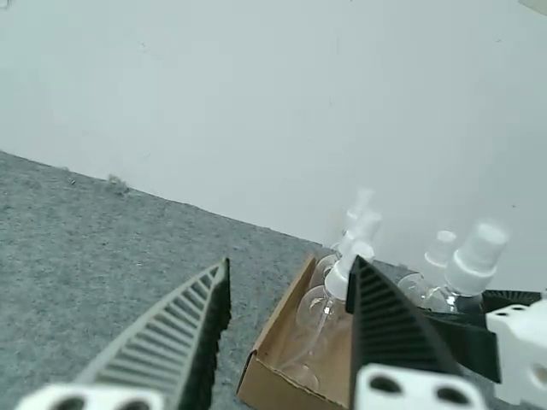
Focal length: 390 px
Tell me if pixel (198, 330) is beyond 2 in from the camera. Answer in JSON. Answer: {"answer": true}
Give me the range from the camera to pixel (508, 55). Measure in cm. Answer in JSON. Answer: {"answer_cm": 44.9}
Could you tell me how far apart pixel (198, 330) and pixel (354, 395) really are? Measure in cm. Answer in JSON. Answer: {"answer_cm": 4.0}
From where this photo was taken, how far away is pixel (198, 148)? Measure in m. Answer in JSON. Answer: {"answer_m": 0.536}
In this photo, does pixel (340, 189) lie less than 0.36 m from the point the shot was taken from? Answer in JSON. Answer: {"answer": false}
